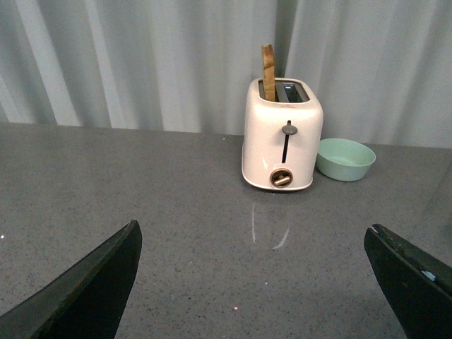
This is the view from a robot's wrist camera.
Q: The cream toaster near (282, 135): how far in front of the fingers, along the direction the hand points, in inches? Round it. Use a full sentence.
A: The along-axis distance from the fingertips to the cream toaster near (282, 135) works out to 14 inches.
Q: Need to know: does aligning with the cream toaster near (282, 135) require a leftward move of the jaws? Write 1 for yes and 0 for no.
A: 0
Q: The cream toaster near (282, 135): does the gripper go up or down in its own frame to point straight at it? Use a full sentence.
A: In gripper coordinates, the vertical direction toward the cream toaster near (282, 135) is down.
